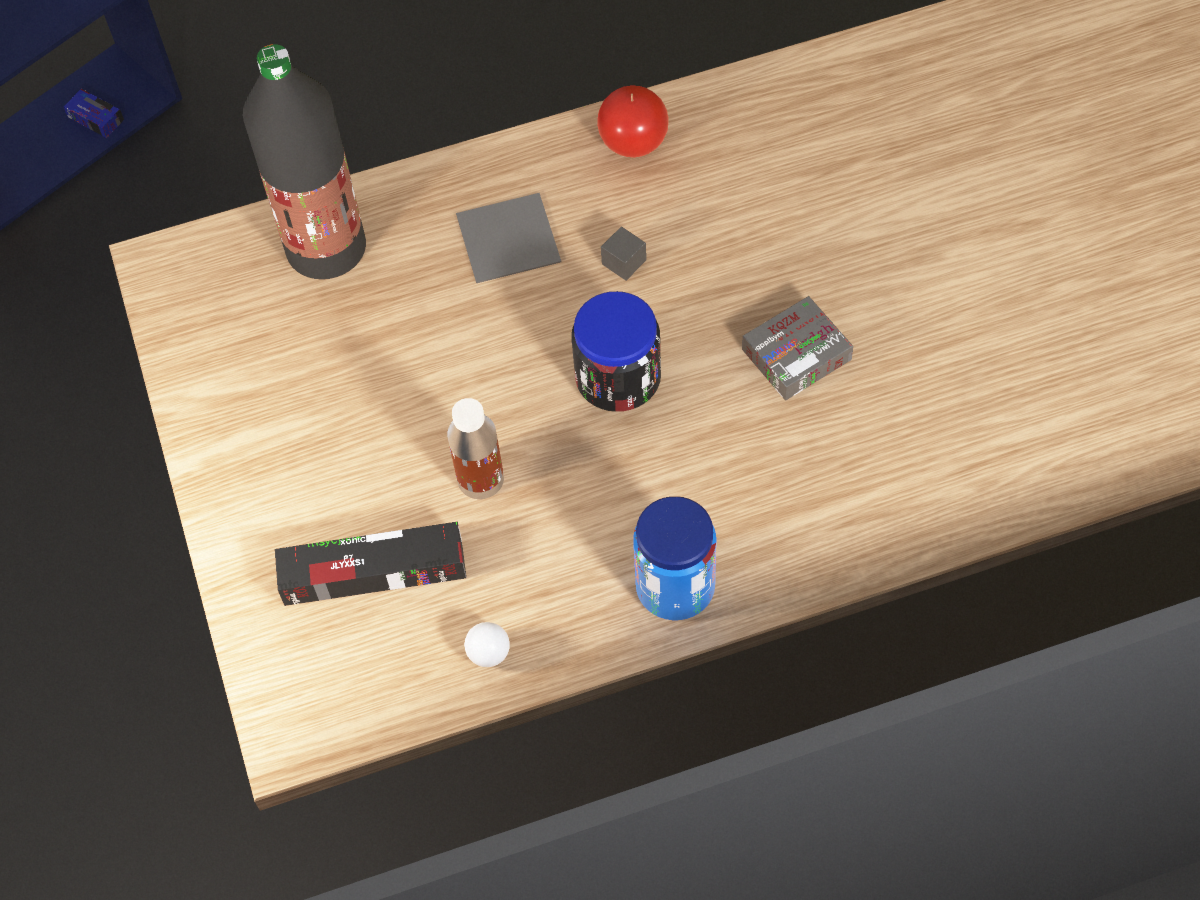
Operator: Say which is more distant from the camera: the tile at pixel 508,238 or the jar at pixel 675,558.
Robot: the tile
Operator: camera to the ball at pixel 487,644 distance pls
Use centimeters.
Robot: ~185 centimeters
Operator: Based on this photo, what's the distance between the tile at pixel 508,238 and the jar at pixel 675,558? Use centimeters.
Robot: ~49 centimeters
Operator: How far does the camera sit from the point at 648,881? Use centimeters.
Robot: ~178 centimeters
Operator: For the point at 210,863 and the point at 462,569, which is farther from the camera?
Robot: the point at 210,863
